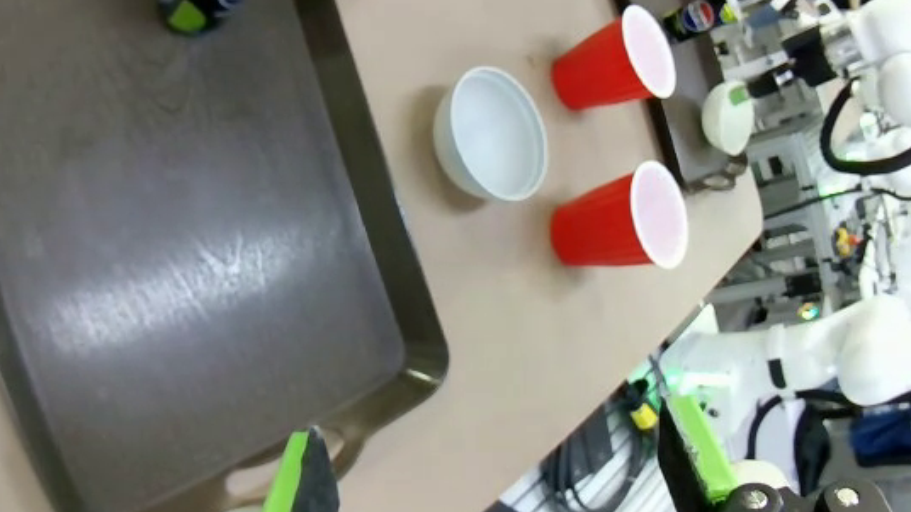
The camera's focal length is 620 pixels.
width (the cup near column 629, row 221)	7.7 cm
